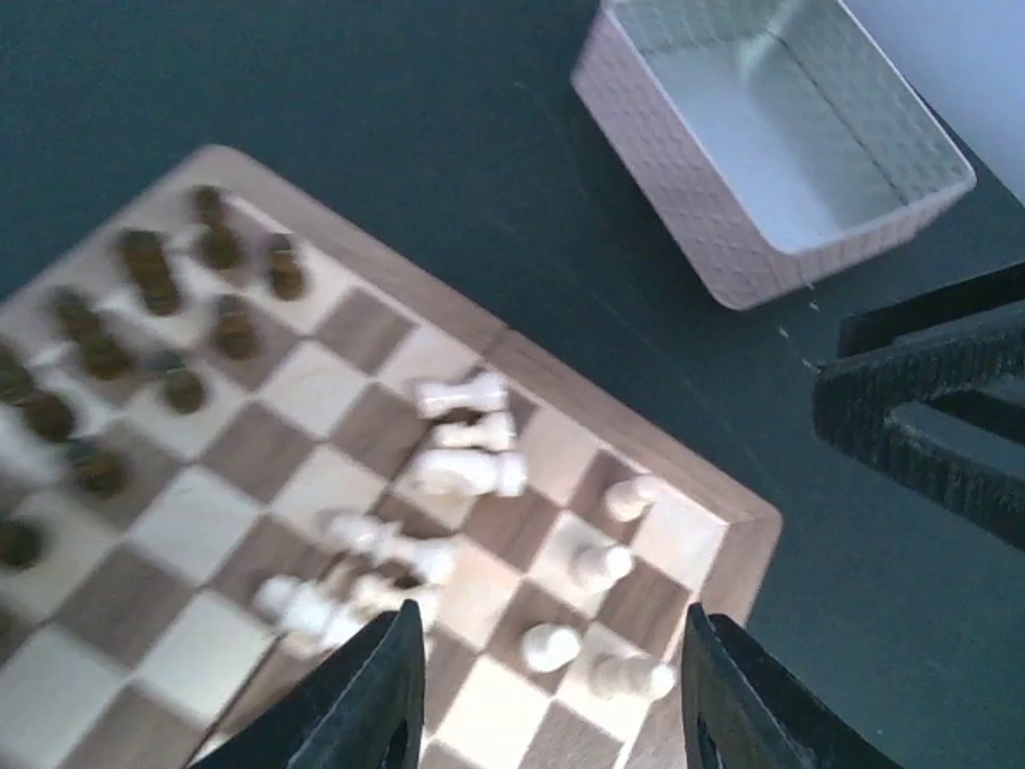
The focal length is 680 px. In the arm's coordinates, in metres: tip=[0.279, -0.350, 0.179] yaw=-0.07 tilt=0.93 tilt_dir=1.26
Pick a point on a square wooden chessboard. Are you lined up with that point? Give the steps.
Square wooden chessboard: at (121, 694)
Spot straight below the gripper: (425, 698)
Offset right in the image: about -0.089 m
Offset up in the image: about -0.001 m
Image right, in the arm's axes = (cos(yaw), sin(yaw)) = (cos(-0.07), sin(-0.07)) = (0.998, -0.070)
Image up, in the arm's axes = (-sin(yaw), cos(yaw)) = (0.070, 0.998)
Move = offset right * image right + offset up * image up = -0.089 * (0.998, -0.070) + (-0.001) * (0.070, 0.998) = (-0.089, 0.005) m
Target = tip + move = (0.279, -0.350) + (-0.089, 0.005) = (0.190, -0.345) m
Length of the move = sqrt((-0.089)^2 + 0.005^2) = 0.089 m
Lined up (within 0.02 m)? 0.089 >= 0.02, so no
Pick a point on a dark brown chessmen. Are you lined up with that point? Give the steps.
Dark brown chessmen: at (97, 467)
Spot straight below the gripper: (425, 698)
Offset right in the image: about -0.106 m
Offset up in the image: about 0.060 m
Image right, in the arm's axes = (cos(yaw), sin(yaw)) = (cos(-0.07), sin(-0.07)) = (0.998, -0.070)
Image up, in the arm's axes = (-sin(yaw), cos(yaw)) = (0.070, 0.998)
Move = offset right * image right + offset up * image up = -0.106 * (0.998, -0.070) + 0.060 * (0.070, 0.998) = (-0.102, 0.067) m
Target = tip + move = (0.279, -0.350) + (-0.102, 0.067) = (0.177, -0.283) m
Length of the move = sqrt((-0.102)^2 + 0.067^2) = 0.122 m
Lined up (within 0.02 m)? 0.122 >= 0.02, so no
